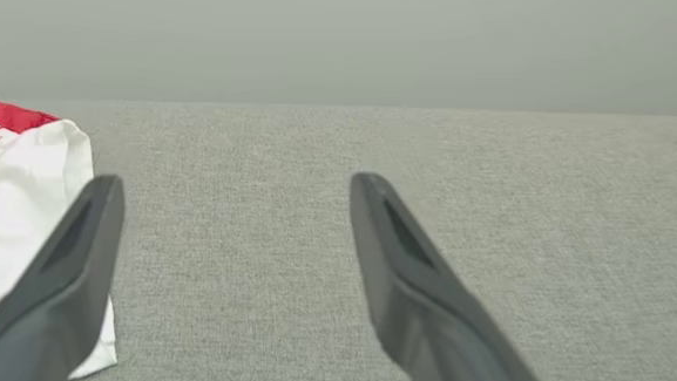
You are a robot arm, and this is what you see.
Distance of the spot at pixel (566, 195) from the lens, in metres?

about 0.385 metres

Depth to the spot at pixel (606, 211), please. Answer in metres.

about 0.376 metres

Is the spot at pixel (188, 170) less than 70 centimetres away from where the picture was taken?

yes

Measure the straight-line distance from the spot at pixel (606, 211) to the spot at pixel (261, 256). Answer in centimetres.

about 21.0 centimetres

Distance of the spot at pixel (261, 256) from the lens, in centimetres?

about 29.8 centimetres

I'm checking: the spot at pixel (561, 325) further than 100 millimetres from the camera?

yes

